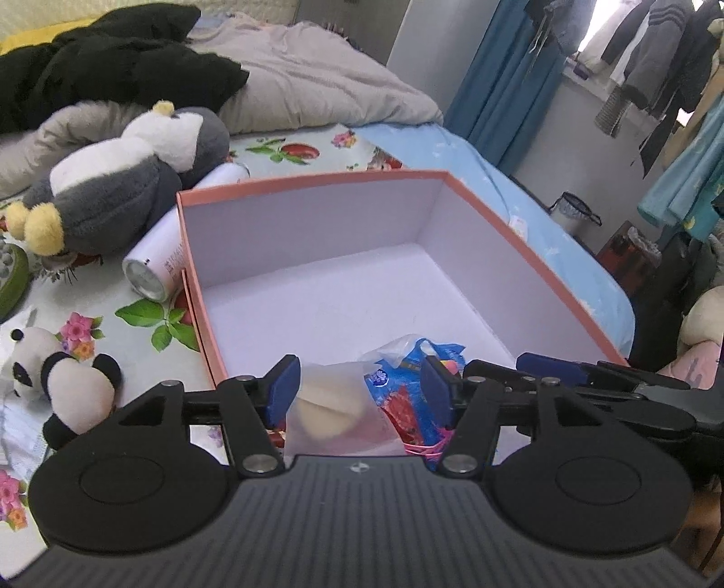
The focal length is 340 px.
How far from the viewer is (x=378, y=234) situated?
1.351ft

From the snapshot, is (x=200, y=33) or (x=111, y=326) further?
(x=200, y=33)

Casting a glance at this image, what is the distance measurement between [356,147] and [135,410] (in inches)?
24.03

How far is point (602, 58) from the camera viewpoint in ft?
3.081

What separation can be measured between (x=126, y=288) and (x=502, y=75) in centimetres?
242.4

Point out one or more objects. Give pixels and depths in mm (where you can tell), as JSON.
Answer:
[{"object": "translucent pouch", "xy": [332, 409], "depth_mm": 226}, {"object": "panda plush", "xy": [63, 385]}, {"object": "orange box", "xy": [312, 182], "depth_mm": 306}]

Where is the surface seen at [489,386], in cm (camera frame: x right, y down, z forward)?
(4.0, 3.2, 9.8)

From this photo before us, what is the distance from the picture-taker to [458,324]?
1.272ft

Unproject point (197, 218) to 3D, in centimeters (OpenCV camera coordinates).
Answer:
(-13.8, -5.5, 25.8)

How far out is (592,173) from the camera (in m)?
1.703

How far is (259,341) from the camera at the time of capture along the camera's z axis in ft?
1.006

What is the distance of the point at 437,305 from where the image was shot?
1.307 feet

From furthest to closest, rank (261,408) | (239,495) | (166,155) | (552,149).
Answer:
(552,149)
(166,155)
(261,408)
(239,495)

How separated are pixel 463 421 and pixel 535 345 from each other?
1.022 feet

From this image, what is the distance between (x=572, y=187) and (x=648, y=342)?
1.201m

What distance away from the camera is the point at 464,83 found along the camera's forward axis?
200.1 centimetres

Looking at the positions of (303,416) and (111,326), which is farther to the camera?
(111,326)

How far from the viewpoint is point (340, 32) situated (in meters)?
1.580
